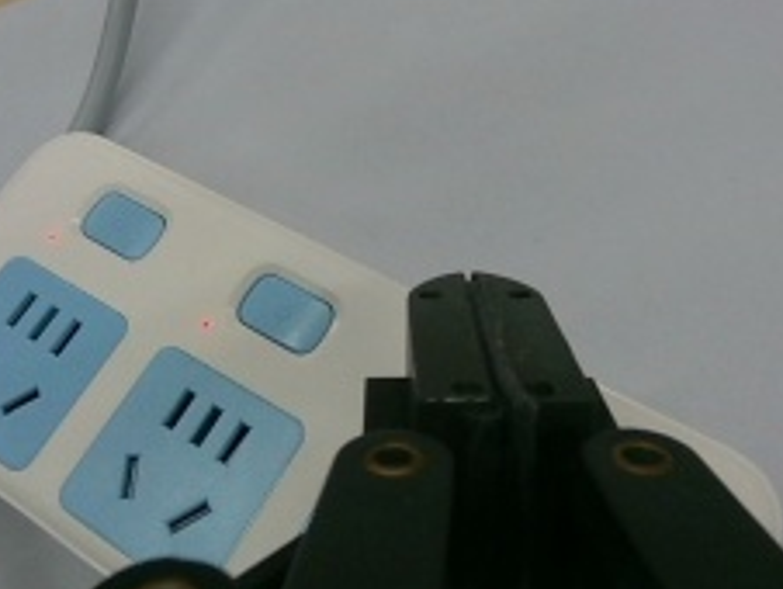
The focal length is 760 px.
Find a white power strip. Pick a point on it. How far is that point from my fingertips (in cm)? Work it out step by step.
Where the fingertips would meet: at (473, 334), depth ≈ 11.4 cm
White power strip: at (22, 344), depth ≈ 14.6 cm
Forward = object depth − fingertip depth = 14.6 − 11.4 = 3.2 cm
Right of the fingertips ≈ -8.5 cm
Down from the fingertips ≈ 0.4 cm
Straight-line distance = √(forward² + right² + down²) = √(3.2² + (-8.5)² + 0.4²) = 9.1 cm
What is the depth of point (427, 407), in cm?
7.8
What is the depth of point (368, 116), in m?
0.20
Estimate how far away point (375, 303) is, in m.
0.14
